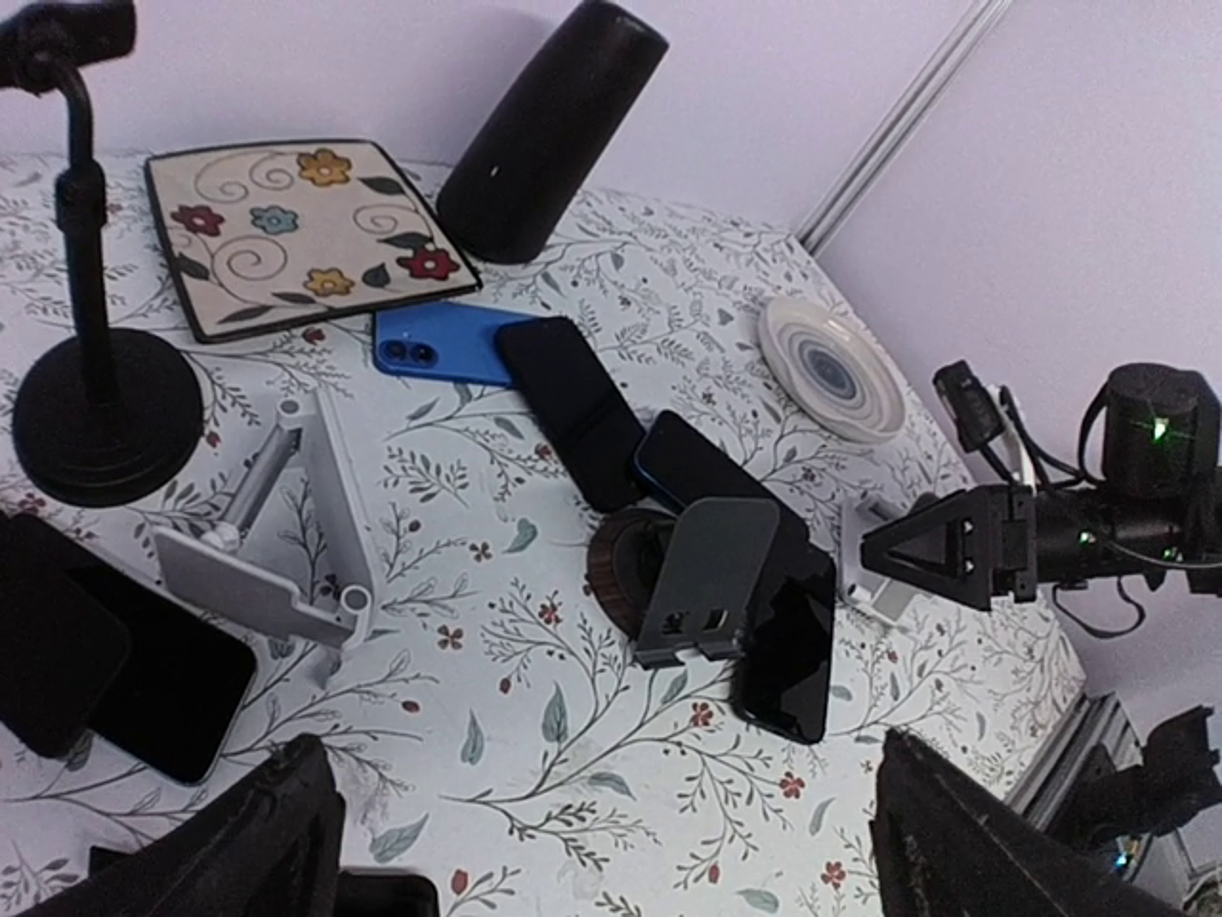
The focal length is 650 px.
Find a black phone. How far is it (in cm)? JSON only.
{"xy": [592, 428], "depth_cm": 42.4}
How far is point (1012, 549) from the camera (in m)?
0.300
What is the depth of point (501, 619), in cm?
32.7
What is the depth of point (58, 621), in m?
0.202
